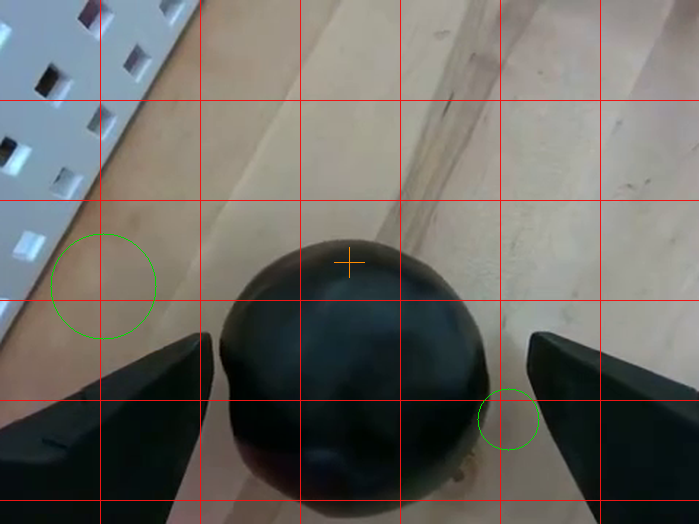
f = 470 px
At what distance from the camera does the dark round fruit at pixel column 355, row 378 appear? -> Around 8.5cm
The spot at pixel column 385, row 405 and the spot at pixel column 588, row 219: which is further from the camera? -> The spot at pixel column 588, row 219
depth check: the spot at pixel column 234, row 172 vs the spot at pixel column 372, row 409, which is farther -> The spot at pixel column 234, row 172
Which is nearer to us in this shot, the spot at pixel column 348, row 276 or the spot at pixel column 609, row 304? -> The spot at pixel column 348, row 276
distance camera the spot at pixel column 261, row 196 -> Around 13.7cm
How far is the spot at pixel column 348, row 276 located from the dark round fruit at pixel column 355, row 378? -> Around 1.9cm
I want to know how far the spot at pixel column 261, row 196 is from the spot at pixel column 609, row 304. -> Around 9.8cm
